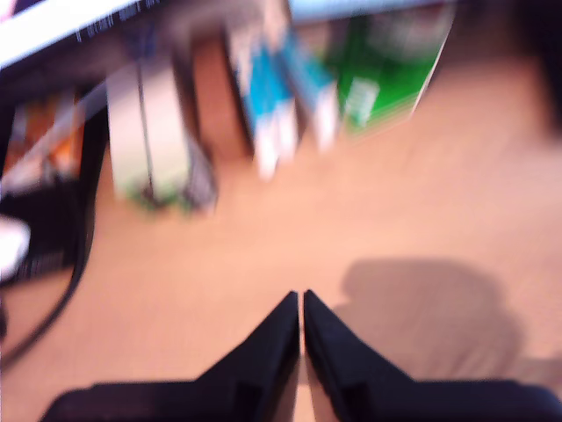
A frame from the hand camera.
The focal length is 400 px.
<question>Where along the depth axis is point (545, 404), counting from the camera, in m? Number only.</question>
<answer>0.053</answer>
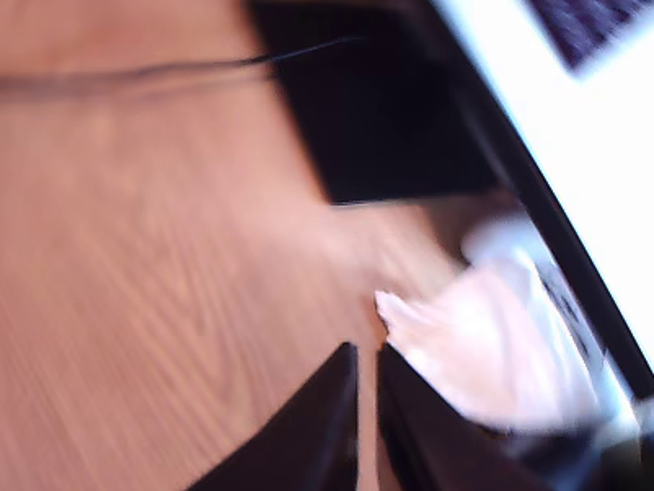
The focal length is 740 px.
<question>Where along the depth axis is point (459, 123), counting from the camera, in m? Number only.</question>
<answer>0.608</answer>
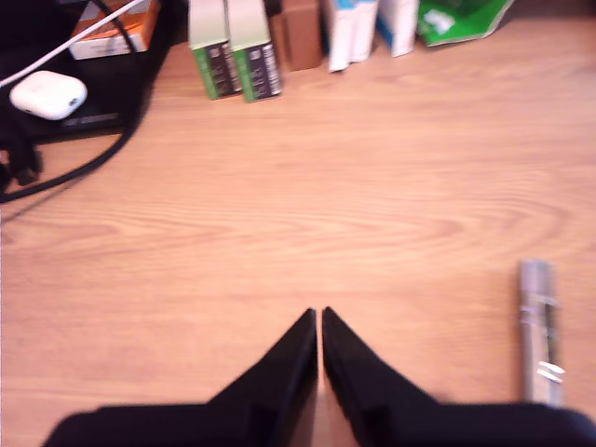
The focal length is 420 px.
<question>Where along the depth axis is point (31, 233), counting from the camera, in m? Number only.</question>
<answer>0.299</answer>
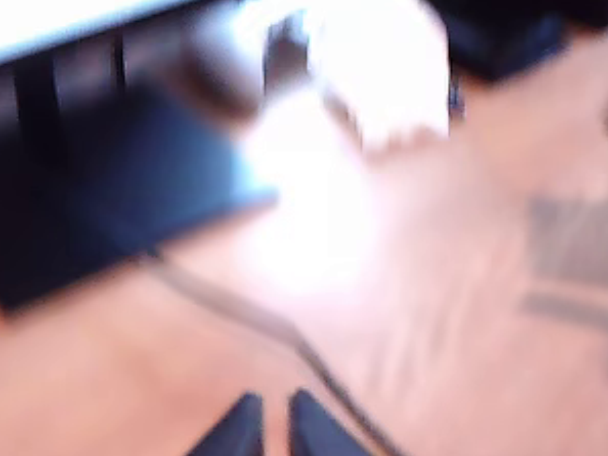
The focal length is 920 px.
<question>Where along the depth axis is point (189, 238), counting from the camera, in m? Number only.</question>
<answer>0.571</answer>
